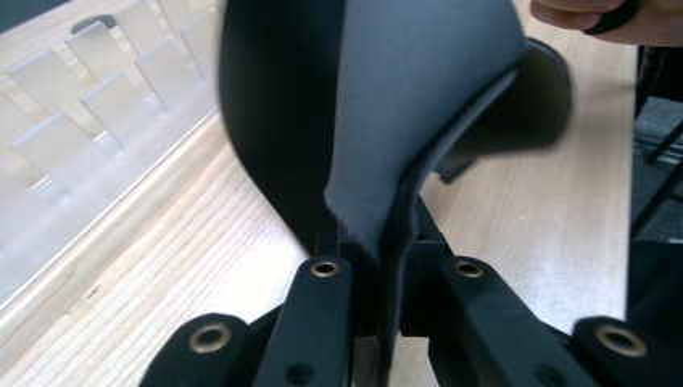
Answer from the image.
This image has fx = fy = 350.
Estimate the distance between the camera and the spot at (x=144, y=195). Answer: approximately 26.1 centimetres
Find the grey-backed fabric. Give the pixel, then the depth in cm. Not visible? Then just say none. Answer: (x=419, y=97), 6.7 centimetres
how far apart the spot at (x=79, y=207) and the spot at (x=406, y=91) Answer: approximately 25.2 centimetres
